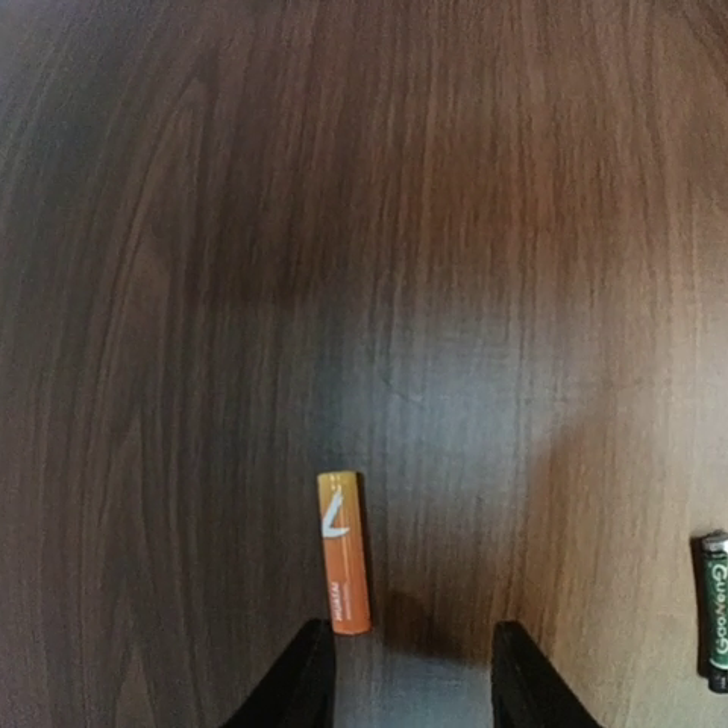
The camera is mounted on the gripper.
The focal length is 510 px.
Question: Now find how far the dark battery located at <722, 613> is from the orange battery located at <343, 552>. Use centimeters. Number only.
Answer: 9.8

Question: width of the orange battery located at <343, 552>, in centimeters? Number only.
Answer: 1.1

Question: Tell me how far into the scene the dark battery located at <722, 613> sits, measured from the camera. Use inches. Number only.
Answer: 4.0

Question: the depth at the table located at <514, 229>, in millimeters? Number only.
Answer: 137

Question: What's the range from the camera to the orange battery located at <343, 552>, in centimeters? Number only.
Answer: 12.5

